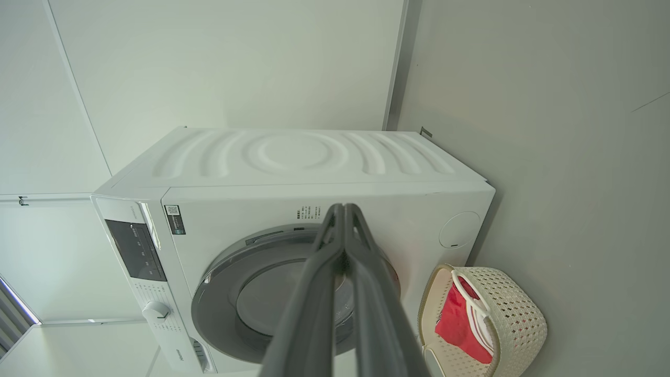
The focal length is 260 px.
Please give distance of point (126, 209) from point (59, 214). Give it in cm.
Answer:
around 98.6cm
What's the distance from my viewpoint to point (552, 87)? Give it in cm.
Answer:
around 44.3cm
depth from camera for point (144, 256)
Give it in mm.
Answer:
around 477mm
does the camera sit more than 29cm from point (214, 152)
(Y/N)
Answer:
Y
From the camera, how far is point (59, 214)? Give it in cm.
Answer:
around 102.5cm
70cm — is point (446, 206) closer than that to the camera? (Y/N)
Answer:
Y
